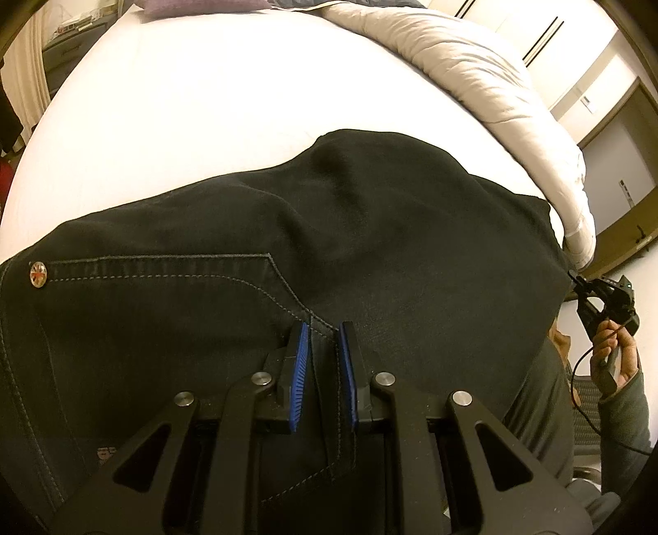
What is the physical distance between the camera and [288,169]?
0.171 m

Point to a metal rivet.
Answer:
(38, 274)

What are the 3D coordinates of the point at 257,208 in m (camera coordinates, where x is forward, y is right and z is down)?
(0.134, -0.037, -0.033)

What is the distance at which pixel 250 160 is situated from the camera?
7.15 inches

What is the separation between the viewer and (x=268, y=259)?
0.130m

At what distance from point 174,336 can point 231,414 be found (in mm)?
60

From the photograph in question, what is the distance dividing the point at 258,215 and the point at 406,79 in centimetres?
60.2

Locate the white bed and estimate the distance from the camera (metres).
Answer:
(197, 103), 0.193 metres

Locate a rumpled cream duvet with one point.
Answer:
(472, 70)

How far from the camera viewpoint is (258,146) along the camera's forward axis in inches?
7.56

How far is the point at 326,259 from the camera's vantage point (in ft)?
0.462

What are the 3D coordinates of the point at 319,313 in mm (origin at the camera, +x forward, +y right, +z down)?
(133, -3, 23)

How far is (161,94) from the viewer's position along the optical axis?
183 mm

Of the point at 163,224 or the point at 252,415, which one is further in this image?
the point at 163,224

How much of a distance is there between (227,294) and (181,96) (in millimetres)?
235

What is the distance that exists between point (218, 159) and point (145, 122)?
0.100 m

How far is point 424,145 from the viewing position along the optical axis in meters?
0.215

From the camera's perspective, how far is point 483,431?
5.1cm

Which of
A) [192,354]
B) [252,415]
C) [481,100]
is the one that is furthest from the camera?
[481,100]

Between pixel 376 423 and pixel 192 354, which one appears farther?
pixel 192 354
